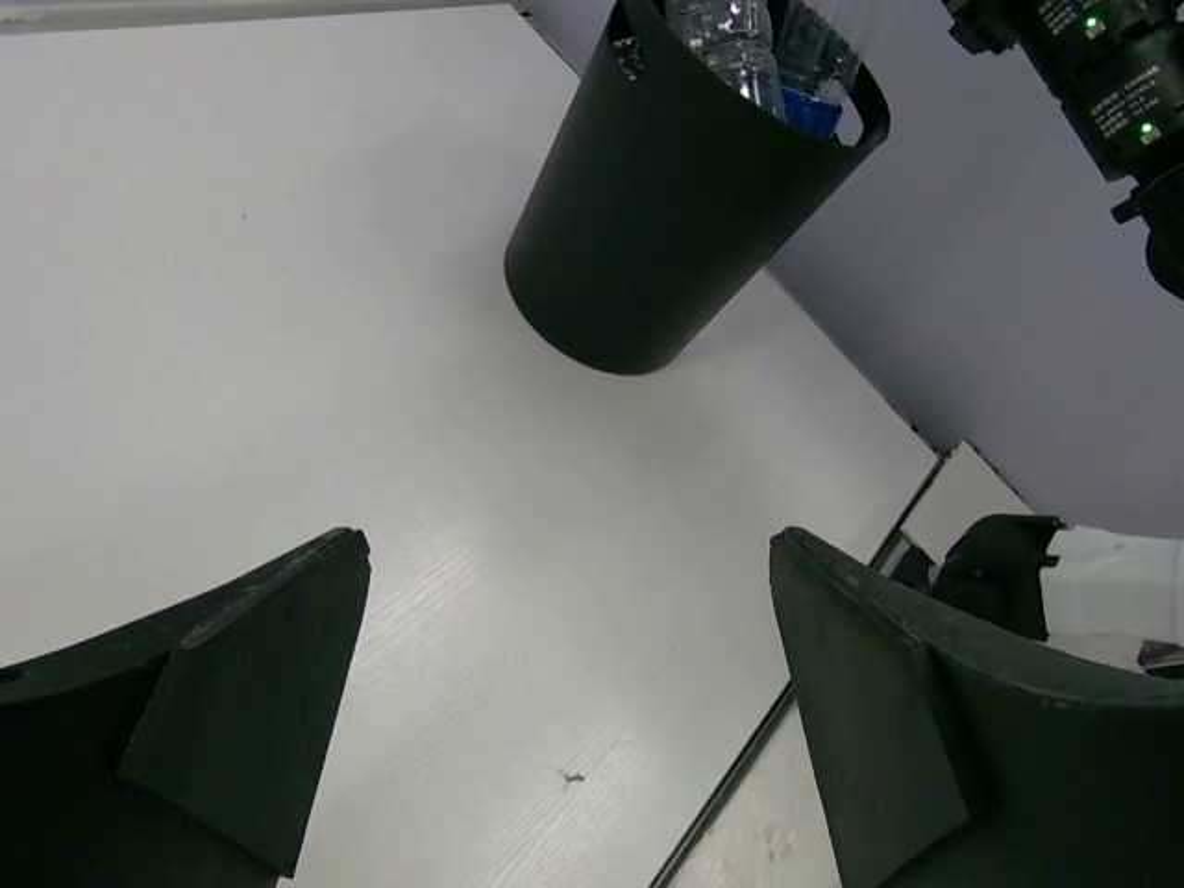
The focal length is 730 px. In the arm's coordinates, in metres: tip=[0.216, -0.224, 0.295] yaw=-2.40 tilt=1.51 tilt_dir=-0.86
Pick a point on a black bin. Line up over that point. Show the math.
Black bin: at (672, 189)
Where the gripper would land: (342, 785)
Error right in the picture ≈ 0.108 m
Error up in the picture ≈ 0.320 m
Picture right, in the arm's axes = (cos(yaw), sin(yaw)) = (cos(-2.40), sin(-2.40)) = (-0.737, -0.675)
Picture up, in the arm's axes = (-sin(yaw), cos(yaw)) = (0.675, -0.737)
Move = error right × picture right + error up × picture up = 0.108 × (-0.737, -0.675) + 0.320 × (0.675, -0.737) = (0.136, -0.309) m
Goal = tip + move = (0.216, -0.224) + (0.136, -0.309) = (0.352, -0.533) m
Distance to move = √(0.136² + (-0.309)²) = 0.338 m
Already lined up (within 0.02 m)? 0.338 ≥ 0.02, so no
